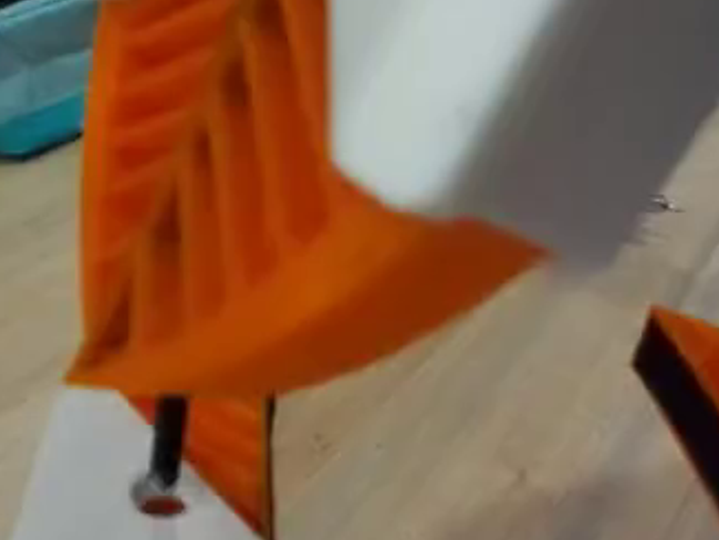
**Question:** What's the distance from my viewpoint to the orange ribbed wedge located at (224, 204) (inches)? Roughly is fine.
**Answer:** I'd say 4 in.

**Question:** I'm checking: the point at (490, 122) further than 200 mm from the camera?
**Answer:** no

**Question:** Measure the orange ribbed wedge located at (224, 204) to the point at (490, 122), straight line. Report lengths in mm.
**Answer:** About 45 mm apart.

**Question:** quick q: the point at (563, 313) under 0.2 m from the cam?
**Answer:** no

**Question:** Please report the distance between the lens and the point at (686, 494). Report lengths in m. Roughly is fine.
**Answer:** The depth is 0.38 m.

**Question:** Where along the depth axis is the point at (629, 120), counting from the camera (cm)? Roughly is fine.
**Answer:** 8 cm, roughly.

